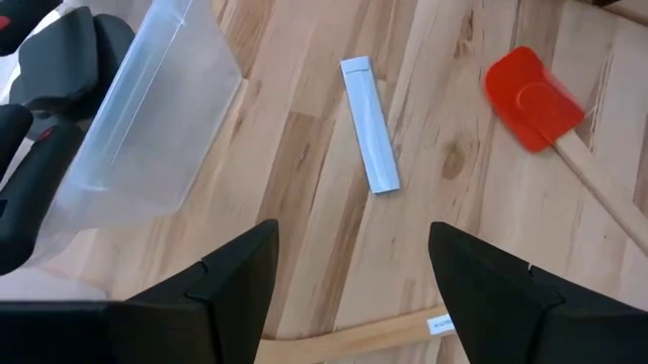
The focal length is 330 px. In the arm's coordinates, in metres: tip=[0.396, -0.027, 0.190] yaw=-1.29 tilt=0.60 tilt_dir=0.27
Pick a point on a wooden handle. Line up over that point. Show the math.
Wooden handle: pixel (385, 332)
Where the gripper would land: (338, 260)
Error right in the image ~ 0.038 m
Error up in the image ~ -0.058 m
Image right, in the arm's axes = (cos(yaw), sin(yaw)) = (cos(-1.29), sin(-1.29)) = (0.277, -0.961)
Image up, in the arm's axes = (-sin(yaw), cos(yaw)) = (0.961, 0.277)
Move = error right * image right + error up * image up = 0.038 * (0.277, -0.961) + (-0.058) * (0.961, 0.277) = (-0.045, -0.053) m
Target = tip + move = (0.396, -0.027) + (-0.045, -0.053) = (0.351, -0.080) m
Distance to move = sqrt((-0.045)**2 + (-0.053)**2) = 0.070 m
Lined up before moving (within 0.02 m)? 0.070 >= 0.02, so no
